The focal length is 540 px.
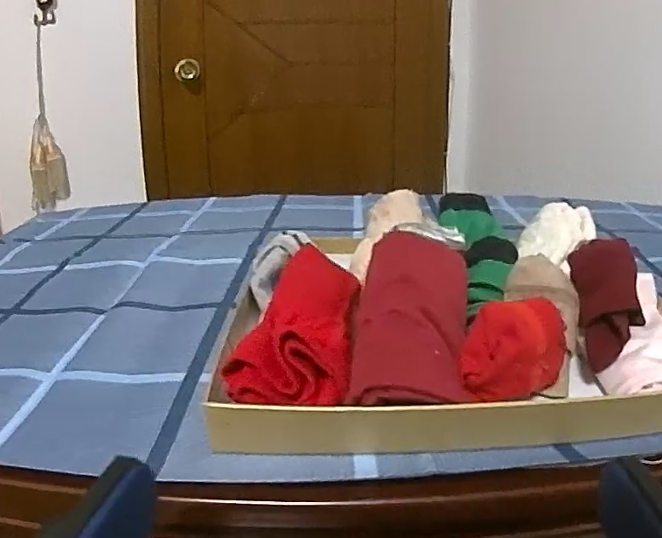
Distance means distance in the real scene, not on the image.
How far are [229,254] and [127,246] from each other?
132 mm

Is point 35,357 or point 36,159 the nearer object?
point 35,357

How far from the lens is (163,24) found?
1267 millimetres

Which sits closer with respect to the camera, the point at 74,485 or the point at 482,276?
the point at 74,485

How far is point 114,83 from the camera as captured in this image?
1.24 meters

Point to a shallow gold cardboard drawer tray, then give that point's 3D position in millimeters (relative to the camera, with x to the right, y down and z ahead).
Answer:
(469,422), at (63, 70, 233)

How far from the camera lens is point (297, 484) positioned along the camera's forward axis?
228 millimetres

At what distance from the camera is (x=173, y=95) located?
1.35 meters

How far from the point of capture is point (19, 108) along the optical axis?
44.60 inches

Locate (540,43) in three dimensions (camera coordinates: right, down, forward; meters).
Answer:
(0.516, -0.581, 1.203)

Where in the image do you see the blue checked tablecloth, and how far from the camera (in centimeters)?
(41, 324), 38.9 centimeters

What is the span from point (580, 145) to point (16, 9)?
1.40 metres

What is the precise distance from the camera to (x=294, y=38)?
1400 millimetres

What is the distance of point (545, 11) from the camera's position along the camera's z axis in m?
1.16

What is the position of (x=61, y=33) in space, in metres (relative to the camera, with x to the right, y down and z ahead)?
(-0.674, -0.587, 1.124)

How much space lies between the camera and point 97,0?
1140 mm

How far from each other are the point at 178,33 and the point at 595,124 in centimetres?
106.0

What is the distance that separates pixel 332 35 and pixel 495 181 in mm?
631

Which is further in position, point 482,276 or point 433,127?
point 433,127
